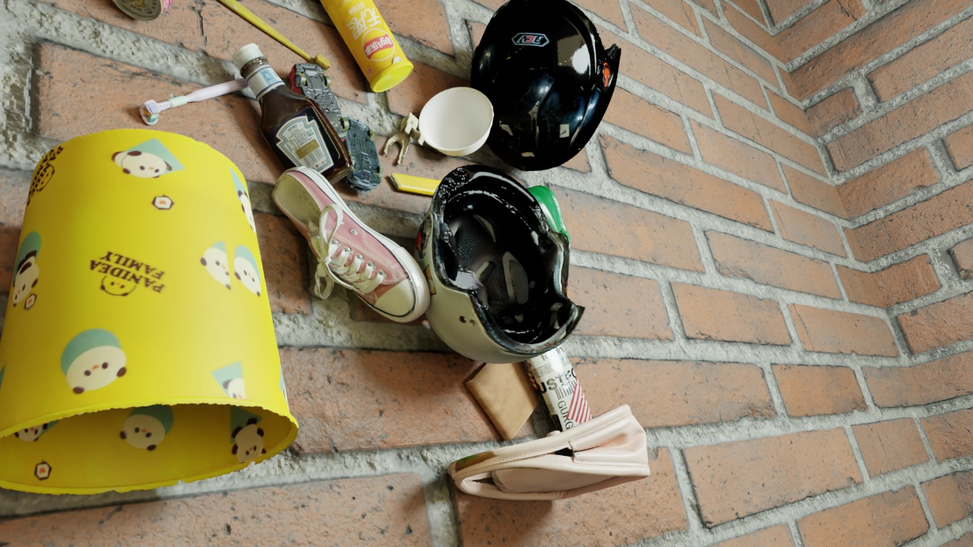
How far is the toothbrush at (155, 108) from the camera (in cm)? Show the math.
Edges: (141, 118), (242, 78)
True span across the view ≈ 13.2 cm
Span in pixels = √((242 - 141)² + (118 - 78)²) = 109 px
Focal length ≈ 700 px
Distance = focal length · true span / span in pixels = 700 · 13.2 / 109 = 84.8 cm
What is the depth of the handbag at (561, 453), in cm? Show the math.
Edges: (460, 490), (644, 429)
True span across the view ≈ 24.2 cm
Span in pixels = √((644 - 460)² + (490 - 429)²) = 194 px
Distance = focal length · true span / span in pixels = 700 · 24.2 / 194 = 87.3 cm
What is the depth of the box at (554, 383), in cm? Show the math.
Edges: (542, 354), (575, 426)
True span across the view ≈ 11.6 cm
Span in pixels = √((575 - 542)² + (426 - 354)²) = 79 px
Distance = focal length · true span / span in pixels = 700 · 11.6 / 79 = 102.8 cm
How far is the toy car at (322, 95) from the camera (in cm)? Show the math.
Edges: (290, 69), (347, 125)
True span across the view ≈ 10.8 cm
Span in pixels = √((347 - 290)² + (125 - 69)²) = 80 px
Distance = focal length · true span / span in pixels = 700 · 10.8 / 80 = 94.5 cm
